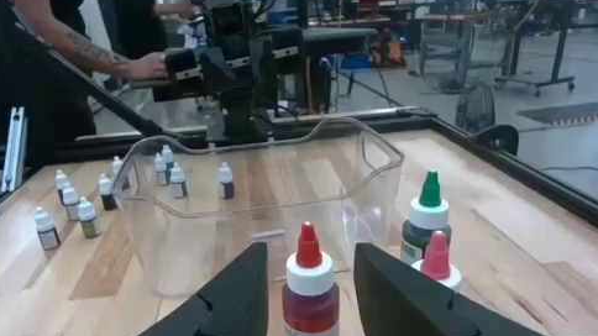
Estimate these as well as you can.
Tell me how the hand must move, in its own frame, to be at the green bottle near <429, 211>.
0.101 meters to the right, then 0.060 meters down, then 0.165 meters forward
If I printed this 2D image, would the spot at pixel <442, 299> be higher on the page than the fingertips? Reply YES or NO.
NO
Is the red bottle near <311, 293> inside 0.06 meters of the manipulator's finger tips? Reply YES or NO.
NO
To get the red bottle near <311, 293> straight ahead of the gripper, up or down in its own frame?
down
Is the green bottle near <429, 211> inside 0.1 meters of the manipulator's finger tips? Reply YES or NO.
NO
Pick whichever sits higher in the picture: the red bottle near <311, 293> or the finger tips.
the finger tips
